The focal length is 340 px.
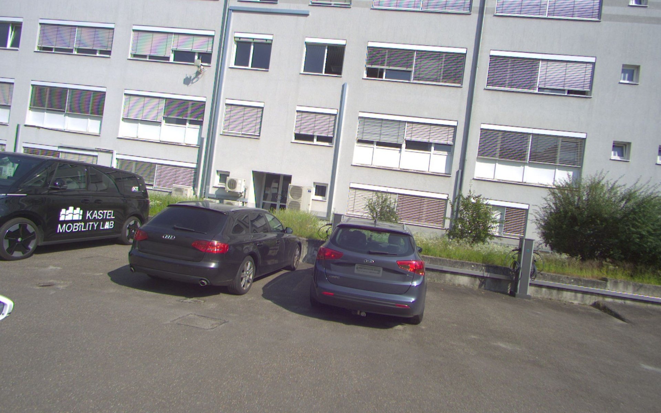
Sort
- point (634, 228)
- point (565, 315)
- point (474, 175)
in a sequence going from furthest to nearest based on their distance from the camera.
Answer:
point (474, 175)
point (634, 228)
point (565, 315)

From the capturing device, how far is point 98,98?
2026 cm

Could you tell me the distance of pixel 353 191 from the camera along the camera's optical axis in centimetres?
1517

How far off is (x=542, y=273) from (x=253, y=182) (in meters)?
12.0

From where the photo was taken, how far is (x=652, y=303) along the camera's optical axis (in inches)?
340

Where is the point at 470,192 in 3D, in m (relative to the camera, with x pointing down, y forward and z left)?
(-0.94, 14.47, -5.89)

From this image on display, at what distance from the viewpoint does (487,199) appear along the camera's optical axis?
14.4 metres

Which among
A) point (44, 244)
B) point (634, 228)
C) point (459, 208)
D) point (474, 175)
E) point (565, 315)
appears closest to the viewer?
point (44, 244)

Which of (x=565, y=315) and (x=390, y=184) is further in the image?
(x=390, y=184)

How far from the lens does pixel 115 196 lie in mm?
8080

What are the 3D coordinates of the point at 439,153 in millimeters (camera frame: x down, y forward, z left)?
(-2613, 14810, -4689)

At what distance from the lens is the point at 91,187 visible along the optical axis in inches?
288

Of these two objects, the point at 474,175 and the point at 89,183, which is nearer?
the point at 89,183

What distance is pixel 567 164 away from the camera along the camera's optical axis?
46.3ft

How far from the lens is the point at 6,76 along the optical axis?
1742 centimetres

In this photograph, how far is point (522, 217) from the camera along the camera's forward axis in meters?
14.3

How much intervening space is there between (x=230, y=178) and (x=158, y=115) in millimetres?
4970

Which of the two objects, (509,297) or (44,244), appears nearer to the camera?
(44,244)

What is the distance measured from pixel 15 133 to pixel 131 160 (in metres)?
6.54

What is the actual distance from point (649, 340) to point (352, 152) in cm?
1136

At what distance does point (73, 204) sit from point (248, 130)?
962 cm

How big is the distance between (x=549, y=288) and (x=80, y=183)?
37.9 feet

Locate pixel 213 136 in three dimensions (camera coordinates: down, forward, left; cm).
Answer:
(-359, 1592, 556)
